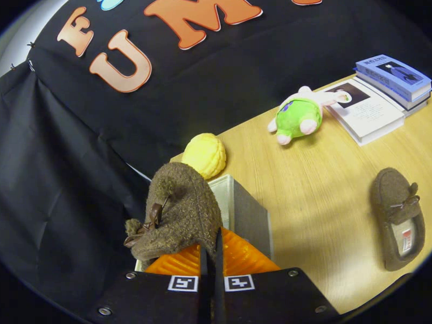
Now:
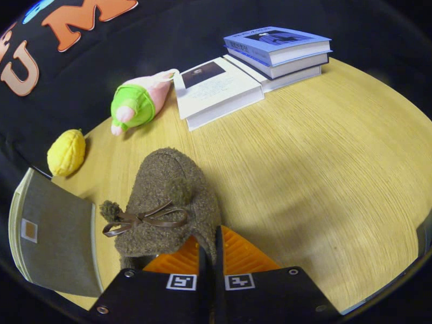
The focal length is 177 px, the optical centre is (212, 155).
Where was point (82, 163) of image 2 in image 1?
[224, 168]
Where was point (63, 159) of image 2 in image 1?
[209, 163]
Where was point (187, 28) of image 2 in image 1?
[313, 44]
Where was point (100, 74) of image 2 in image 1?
[230, 79]
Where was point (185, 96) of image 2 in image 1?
[349, 115]
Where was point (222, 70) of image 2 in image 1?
[367, 95]
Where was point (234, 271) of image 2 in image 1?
on the gripper
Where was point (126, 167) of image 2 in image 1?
[304, 177]
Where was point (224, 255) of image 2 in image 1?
on the gripper
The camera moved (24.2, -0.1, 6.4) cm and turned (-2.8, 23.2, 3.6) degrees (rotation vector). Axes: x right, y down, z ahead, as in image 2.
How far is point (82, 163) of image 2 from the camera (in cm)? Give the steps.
In image 1: (224, 168)
Lens distortion: too large to triangulate
Depth by eye ~ 47.1 cm
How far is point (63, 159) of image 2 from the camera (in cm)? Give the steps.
In image 1: (209, 163)
Lens distortion: too large to triangulate
Depth by eye ~ 39.4 cm
